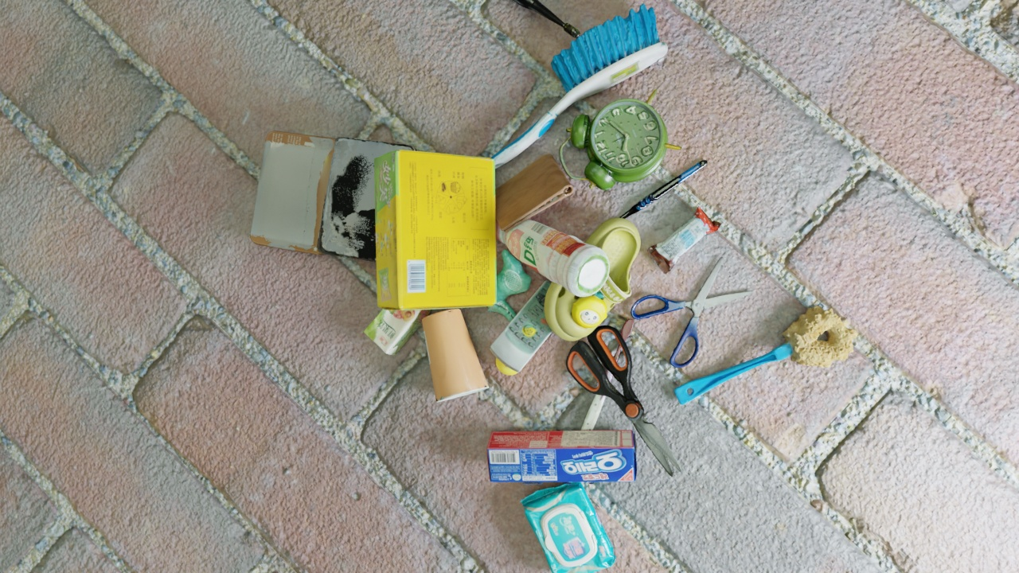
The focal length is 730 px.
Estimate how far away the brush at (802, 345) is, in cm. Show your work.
Edge pixels: (674, 390), (853, 344)
Real size across the line of sight: about 25.6 cm
Size in the image = sqrt((853 - 674)^2 + (390 - 344)^2) = 185 px
Distance = focal length * real size / size in the image = 730 * 25.6 / 185 = 101.0 cm
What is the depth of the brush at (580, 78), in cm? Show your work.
Edge pixels: (492, 158), (664, 44)
Real size across the line of sight: about 29.4 cm
Size in the image = sqrt((664 - 492)^2 + (158 - 44)^2) = 206 px
Distance = focal length * real size / size in the image = 730 * 29.4 / 206 = 104.2 cm
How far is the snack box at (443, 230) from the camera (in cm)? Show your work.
Edge pixels: (434, 152), (434, 310)
Real size across the line of sight: about 21.7 cm
Size in the image = 310 - 152 = 158 px
Distance = focal length * real size / size in the image = 730 * 21.7 / 158 = 100.3 cm
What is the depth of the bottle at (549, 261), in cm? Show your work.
Edge pixels: (498, 229), (600, 288)
Real size across the line of sight: about 16.0 cm
Size in the image = sqrt((600 - 498)^2 + (288 - 229)^2) = 118 px
Distance = focal length * real size / size in the image = 730 * 16.0 / 118 = 99.0 cm
